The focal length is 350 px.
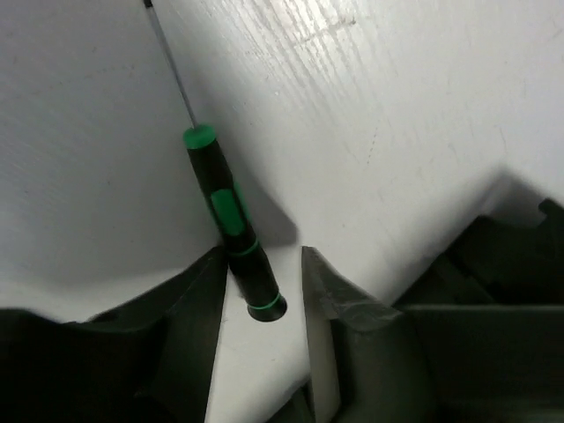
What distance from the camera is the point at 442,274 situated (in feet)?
0.613

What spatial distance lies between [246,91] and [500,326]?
0.094 m

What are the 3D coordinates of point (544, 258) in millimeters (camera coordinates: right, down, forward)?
(119, 19, 151)

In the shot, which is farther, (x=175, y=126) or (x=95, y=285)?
(x=95, y=285)

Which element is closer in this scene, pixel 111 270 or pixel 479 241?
pixel 111 270

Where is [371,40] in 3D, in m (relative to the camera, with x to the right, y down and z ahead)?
(0.030, -0.054, 0.106)

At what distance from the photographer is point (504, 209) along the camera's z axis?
0.595ft

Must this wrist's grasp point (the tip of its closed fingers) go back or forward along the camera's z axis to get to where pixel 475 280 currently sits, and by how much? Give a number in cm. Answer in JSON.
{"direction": "forward", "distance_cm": 2.2}

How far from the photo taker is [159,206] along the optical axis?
126mm

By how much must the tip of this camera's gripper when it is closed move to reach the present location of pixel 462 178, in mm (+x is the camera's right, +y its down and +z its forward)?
(91, -33, 8)

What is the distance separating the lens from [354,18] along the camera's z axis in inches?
3.97

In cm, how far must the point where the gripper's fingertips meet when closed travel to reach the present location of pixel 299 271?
2.9

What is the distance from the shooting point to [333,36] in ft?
0.337

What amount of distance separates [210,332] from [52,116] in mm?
79

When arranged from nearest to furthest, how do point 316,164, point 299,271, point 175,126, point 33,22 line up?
point 33,22 → point 175,126 → point 316,164 → point 299,271

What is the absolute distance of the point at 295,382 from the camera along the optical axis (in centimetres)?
25.4

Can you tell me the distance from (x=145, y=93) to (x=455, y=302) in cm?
17.6

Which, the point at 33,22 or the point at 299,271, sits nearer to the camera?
the point at 33,22

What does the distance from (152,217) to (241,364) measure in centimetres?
13.1

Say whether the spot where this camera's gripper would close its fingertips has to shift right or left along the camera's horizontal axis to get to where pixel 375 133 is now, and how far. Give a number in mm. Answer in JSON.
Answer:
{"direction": "right", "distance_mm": 43}

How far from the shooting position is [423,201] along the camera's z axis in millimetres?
161

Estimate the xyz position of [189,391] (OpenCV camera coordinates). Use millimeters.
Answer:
(-22, 45, 87)

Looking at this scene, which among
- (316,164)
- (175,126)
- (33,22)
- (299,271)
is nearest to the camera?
(33,22)

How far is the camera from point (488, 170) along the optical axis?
15.8 centimetres

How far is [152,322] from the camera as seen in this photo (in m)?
0.068

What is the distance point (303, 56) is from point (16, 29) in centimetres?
7.4

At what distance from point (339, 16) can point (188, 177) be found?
70 mm
